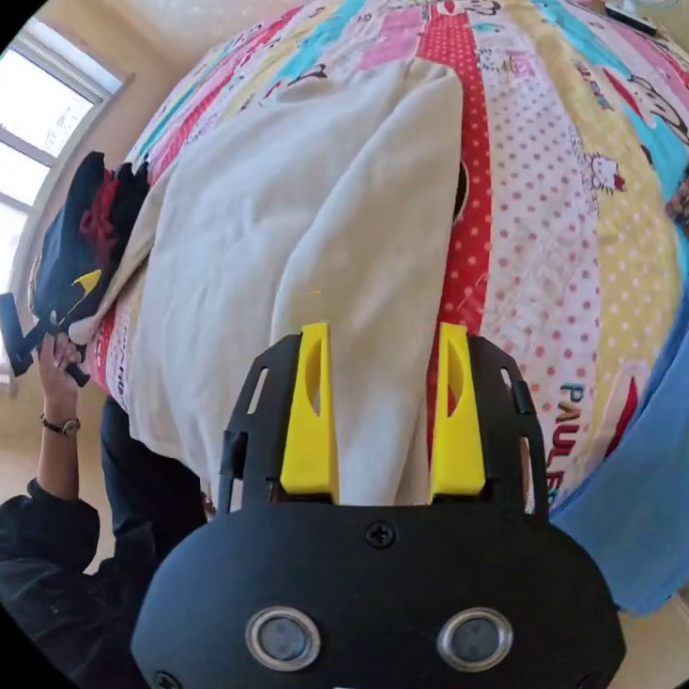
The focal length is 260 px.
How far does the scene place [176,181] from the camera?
1.555ft

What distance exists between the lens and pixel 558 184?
0.608 ft

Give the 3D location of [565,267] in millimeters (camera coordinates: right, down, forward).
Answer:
(202, -71, 180)

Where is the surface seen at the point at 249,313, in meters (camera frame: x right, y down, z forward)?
(-0.112, -0.034, 0.299)

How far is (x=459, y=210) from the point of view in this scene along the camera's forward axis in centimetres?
22.7

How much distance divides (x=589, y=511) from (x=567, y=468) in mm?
43

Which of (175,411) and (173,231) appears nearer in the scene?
(175,411)

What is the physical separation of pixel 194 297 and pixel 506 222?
40.4 centimetres

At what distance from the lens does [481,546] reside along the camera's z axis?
40mm

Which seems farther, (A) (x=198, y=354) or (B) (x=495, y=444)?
(A) (x=198, y=354)

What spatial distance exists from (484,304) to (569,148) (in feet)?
0.784

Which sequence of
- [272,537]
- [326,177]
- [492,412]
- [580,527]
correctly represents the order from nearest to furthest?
[272,537], [492,412], [580,527], [326,177]

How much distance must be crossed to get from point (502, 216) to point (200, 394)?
40.0 cm

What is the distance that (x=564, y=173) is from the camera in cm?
18.2

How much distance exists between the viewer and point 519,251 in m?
0.199

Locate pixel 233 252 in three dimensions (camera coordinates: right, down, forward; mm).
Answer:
(-154, -121, 332)

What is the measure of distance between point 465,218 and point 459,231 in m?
0.017

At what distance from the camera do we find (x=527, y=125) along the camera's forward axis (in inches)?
7.90

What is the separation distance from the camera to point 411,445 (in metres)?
0.209

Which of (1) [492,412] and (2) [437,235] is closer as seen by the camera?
(1) [492,412]

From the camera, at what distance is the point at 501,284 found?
202mm

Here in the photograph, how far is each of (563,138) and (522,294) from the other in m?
0.228

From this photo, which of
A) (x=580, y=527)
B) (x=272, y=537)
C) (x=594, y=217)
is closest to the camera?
(x=272, y=537)
